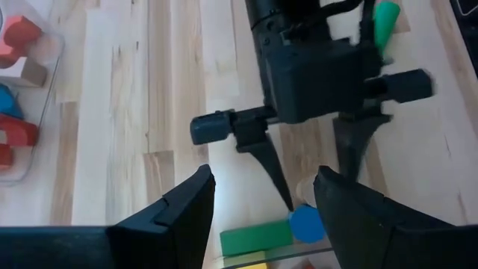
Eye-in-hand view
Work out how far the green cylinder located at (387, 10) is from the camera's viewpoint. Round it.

~28 cm

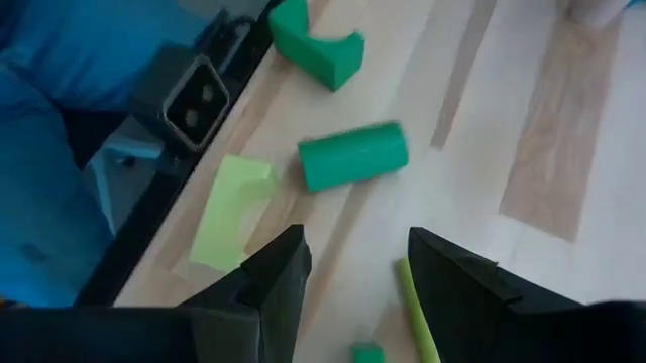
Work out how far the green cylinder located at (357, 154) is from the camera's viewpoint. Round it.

~18 cm

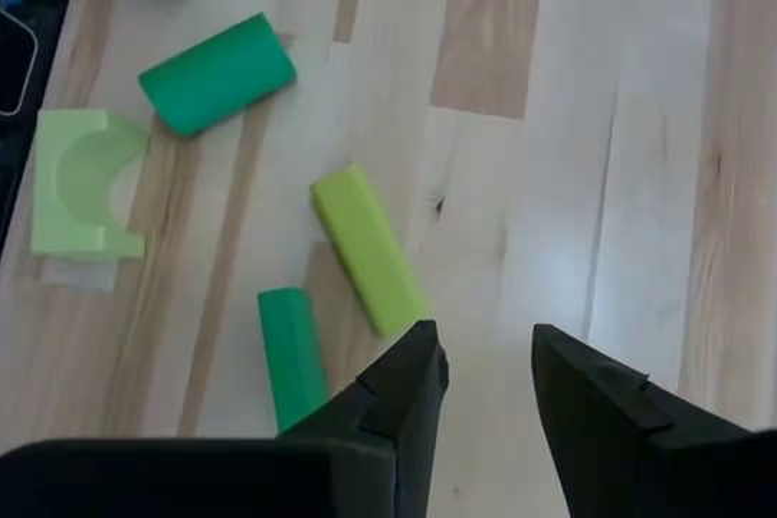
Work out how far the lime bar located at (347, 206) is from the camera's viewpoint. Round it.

~20 cm

